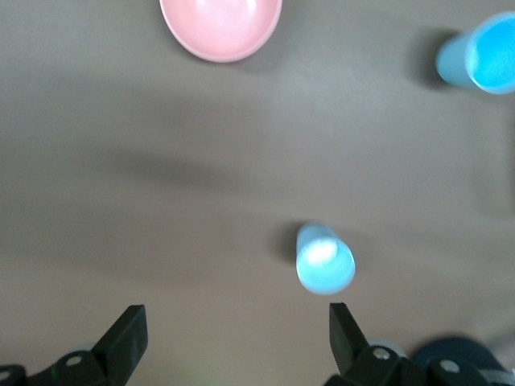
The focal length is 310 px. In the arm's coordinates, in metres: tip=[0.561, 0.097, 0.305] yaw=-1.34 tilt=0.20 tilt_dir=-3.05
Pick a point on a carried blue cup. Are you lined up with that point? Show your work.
Carried blue cup: pixel (476, 59)
Spot straight below the gripper: (255, 171)
Error right in the image ≈ 0.291 m
Error up in the image ≈ 0.146 m
Image right, in the arm's axes = (cos(yaw), sin(yaw)) = (cos(-1.34), sin(-1.34)) = (0.229, -0.973)
Image up, in the arm's axes = (-sin(yaw), cos(yaw)) = (0.973, 0.229)
Move = error right * image right + error up * image up = 0.291 * (0.229, -0.973) + 0.146 * (0.973, 0.229) = (0.209, -0.250) m
Target = tip + move = (0.561, 0.097) + (0.209, -0.250) = (0.770, -0.153) m
Distance to move = sqrt(0.209^2 + (-0.250)^2) = 0.326 m
Lined up (within 0.02 m)? 0.326 >= 0.02, so no
